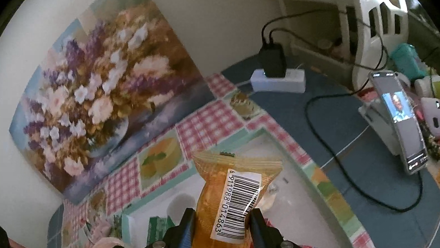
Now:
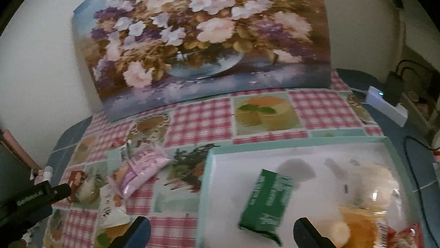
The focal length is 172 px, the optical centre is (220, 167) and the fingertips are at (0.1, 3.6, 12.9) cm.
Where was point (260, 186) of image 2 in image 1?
[150, 232]
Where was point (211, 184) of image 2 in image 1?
[131, 240]
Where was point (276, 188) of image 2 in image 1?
[158, 230]
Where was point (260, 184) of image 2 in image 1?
[149, 231]
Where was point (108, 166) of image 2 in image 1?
[81, 243]
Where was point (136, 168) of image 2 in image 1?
[93, 241]
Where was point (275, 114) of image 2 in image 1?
[165, 157]
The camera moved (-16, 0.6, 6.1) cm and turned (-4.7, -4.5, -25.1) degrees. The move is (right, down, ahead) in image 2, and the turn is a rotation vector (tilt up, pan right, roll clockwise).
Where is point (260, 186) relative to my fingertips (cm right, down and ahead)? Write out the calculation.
In image 1: (150, 232)
Lens distortion: too large to triangulate
Depth by eye ≈ 18.7 cm
Right of the camera ≈ 4.5 cm
Down from the camera ≈ 2.1 cm
Offset = (right, down, depth) - fingertips = (4.5, 2.1, 18.7) - (0.1, 3.6, 12.9) = (4.4, -1.5, 5.8) cm
Would closing now pinch that exact spot? no
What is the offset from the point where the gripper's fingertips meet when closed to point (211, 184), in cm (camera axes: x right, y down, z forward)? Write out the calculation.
In image 1: (131, 240)
Lens distortion: too large to triangulate
Depth by eye ≈ 22.4 cm
Right of the camera = (x - centre x) * depth / focal length = (211 - 220) * 22.4 / 172 = -1.2 cm
Down from the camera = (y - centre y) * depth / focal length = (184 - 167) * 22.4 / 172 = 2.2 cm
Offset = (right, down, depth) - fingertips = (-1.2, 2.2, 22.4) - (0.1, 3.6, 12.9) = (-1.3, -1.4, 9.5) cm
Would closing now pinch that exact spot? no
